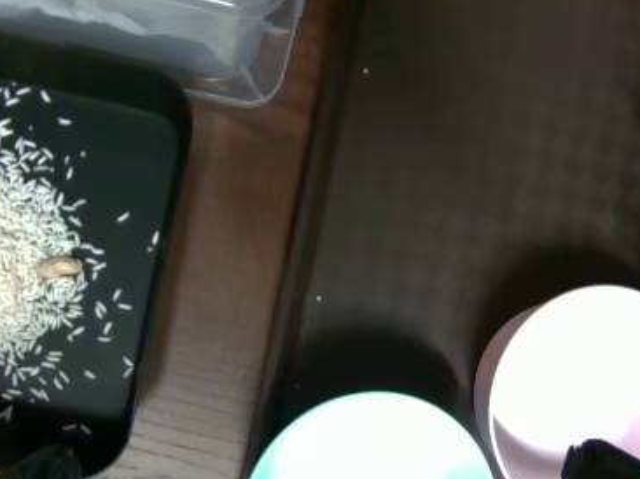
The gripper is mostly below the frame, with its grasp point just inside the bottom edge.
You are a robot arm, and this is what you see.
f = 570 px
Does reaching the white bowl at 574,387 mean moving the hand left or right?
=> right
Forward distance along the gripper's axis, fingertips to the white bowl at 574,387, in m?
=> about 0.183 metres
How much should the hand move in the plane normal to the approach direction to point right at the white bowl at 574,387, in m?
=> 0.140 metres right; 0.123 metres down
